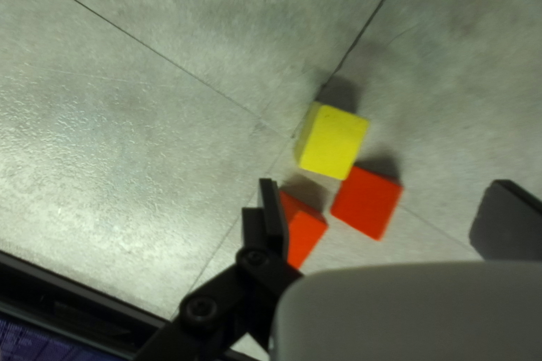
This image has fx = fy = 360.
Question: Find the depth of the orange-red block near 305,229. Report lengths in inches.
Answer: Around 9.2 inches.

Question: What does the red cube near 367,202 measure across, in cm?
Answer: Best guess: 4.0 centimeters.

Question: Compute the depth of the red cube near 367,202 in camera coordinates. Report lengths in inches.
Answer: 9.5 inches from the camera.

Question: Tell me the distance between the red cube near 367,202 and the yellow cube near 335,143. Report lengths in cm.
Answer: I get 5.4 centimeters.

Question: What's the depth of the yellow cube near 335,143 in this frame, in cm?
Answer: Roughly 21.5 centimeters from the viewpoint.

